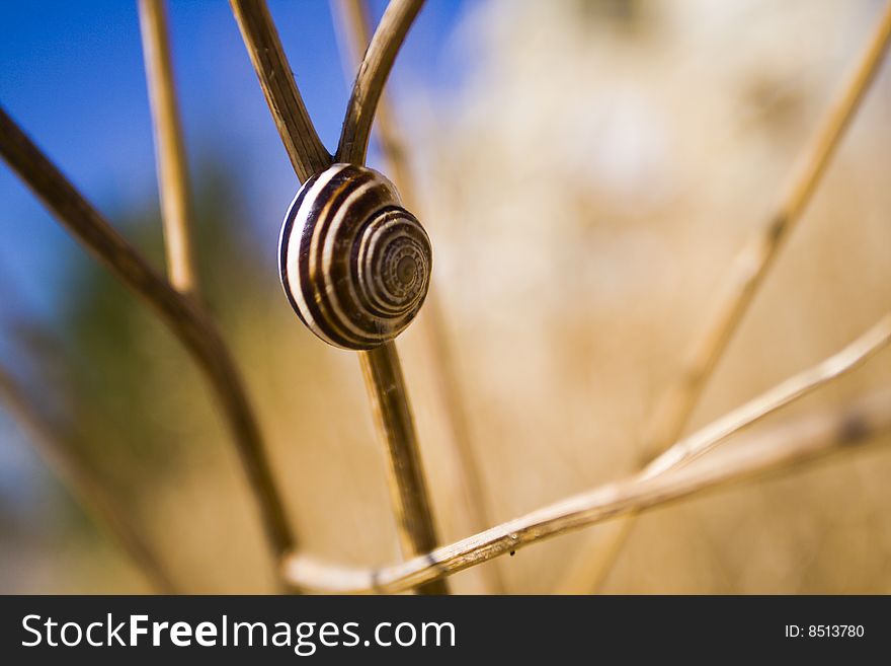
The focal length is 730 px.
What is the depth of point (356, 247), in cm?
7.9
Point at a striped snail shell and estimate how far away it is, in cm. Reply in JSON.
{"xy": [353, 257], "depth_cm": 7.9}
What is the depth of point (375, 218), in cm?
8.0
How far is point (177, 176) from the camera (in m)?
0.117
